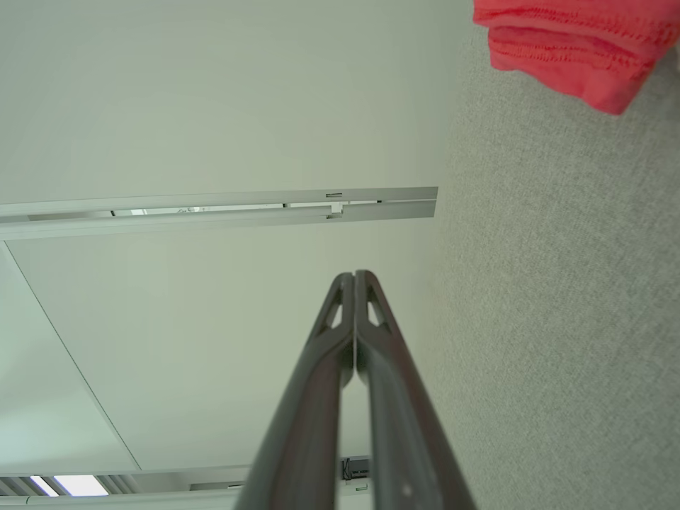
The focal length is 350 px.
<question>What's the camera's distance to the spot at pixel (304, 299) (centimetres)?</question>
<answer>93.6</answer>
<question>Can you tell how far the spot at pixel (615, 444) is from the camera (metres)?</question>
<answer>0.158</answer>
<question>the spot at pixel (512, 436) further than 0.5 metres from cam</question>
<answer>Nope.</answer>
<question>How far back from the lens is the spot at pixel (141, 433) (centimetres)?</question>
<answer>121.3</answer>
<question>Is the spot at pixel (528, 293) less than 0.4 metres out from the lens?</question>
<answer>Yep.</answer>
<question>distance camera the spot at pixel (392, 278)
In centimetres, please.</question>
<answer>91.0</answer>
